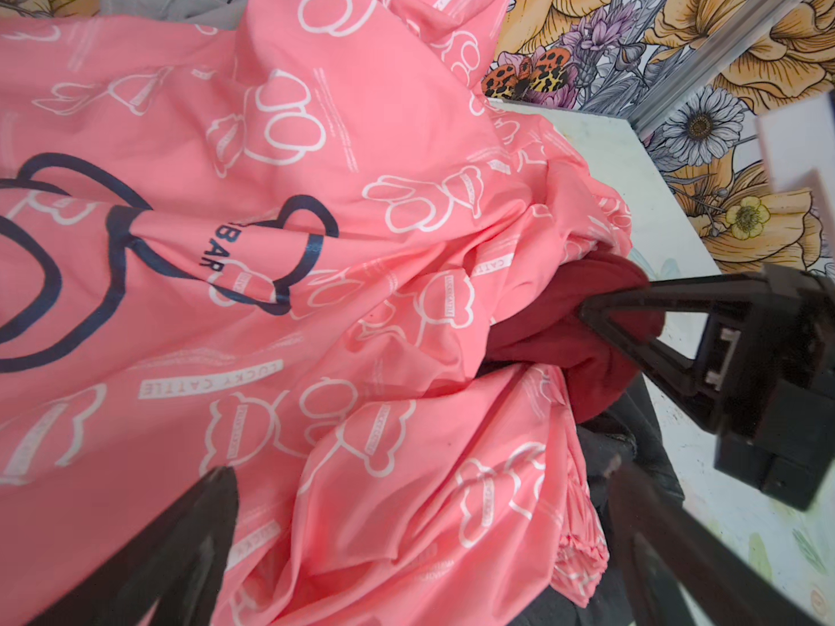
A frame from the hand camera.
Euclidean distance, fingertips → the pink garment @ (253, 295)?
approx. 10.1 centimetres

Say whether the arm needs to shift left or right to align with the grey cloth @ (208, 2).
left

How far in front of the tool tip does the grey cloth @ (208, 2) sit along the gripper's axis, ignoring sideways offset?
approx. 29.1 centimetres

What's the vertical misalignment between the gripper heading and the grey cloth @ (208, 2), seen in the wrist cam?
up: 12.7 centimetres

